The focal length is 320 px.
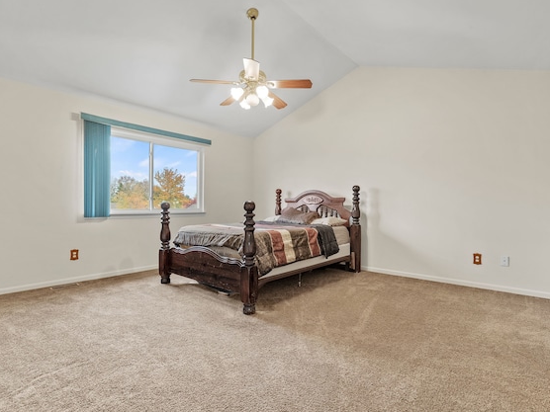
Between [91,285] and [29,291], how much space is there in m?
0.55

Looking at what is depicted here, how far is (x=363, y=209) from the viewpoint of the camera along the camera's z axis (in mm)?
4518

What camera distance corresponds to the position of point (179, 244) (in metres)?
3.71

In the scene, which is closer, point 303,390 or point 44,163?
point 303,390

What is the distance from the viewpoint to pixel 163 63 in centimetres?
355

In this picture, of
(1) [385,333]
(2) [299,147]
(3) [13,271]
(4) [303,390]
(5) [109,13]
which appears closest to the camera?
(4) [303,390]

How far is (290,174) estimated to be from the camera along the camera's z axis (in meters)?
5.36

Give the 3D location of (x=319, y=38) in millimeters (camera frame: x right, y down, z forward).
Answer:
(516, -1951, 3690)

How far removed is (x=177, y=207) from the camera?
501 cm

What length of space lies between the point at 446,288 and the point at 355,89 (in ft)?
9.63

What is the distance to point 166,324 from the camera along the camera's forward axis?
2530 millimetres

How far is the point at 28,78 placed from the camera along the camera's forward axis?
3394 millimetres

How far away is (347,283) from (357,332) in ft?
4.96

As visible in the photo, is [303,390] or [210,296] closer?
[303,390]

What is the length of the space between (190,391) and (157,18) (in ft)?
9.93

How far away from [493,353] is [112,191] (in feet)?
14.3

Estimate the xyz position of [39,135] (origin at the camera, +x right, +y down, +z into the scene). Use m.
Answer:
(-2.52, -0.75, 3.55)

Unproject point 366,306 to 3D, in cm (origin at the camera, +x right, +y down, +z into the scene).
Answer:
(85, 93, 293)

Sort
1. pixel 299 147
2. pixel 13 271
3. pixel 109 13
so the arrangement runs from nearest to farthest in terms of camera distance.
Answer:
pixel 109 13 → pixel 13 271 → pixel 299 147

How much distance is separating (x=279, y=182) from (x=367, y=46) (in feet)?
8.29

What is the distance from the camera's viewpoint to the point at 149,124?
4.49 m

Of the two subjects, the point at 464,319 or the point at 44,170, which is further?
the point at 44,170

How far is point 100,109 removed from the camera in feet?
13.1
